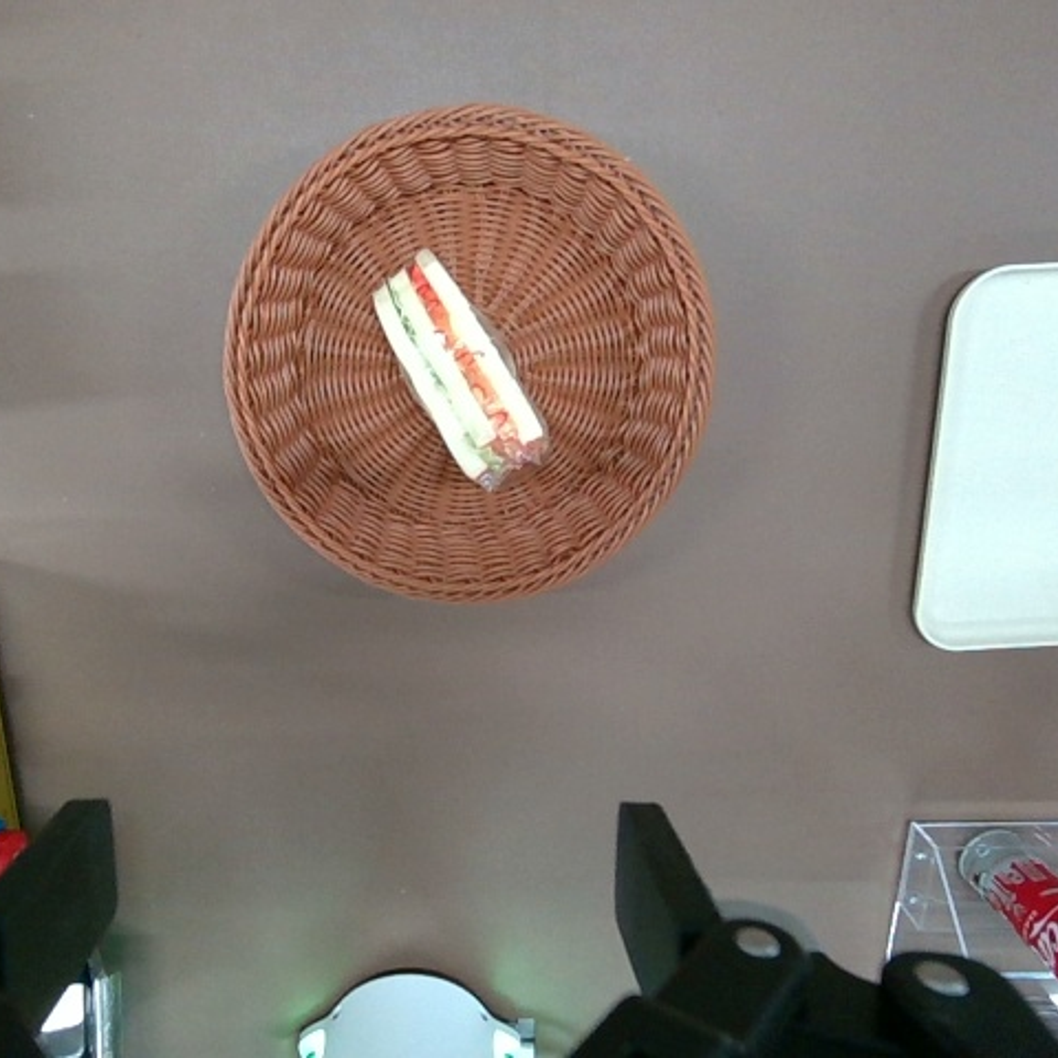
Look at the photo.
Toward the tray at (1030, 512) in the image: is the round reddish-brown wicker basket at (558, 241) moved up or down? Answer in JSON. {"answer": "down"}
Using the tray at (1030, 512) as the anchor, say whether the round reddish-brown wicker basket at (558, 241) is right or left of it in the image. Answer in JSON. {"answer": "left"}
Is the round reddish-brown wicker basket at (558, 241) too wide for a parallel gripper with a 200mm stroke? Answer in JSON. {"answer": true}
